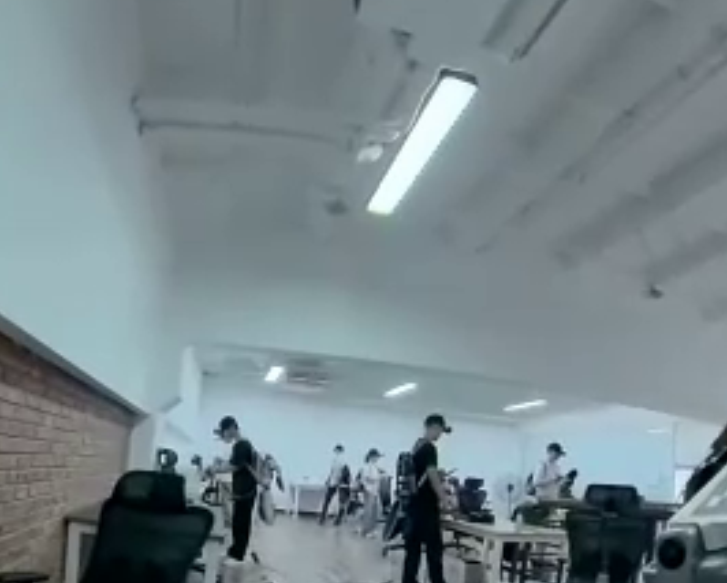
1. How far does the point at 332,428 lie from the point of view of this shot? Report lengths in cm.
503.2 cm
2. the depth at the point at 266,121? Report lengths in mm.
2172 mm
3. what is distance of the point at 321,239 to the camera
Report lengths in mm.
3931 mm
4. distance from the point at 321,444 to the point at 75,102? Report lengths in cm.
454.0 cm
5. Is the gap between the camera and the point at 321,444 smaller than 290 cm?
Nope
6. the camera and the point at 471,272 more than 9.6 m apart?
Nope
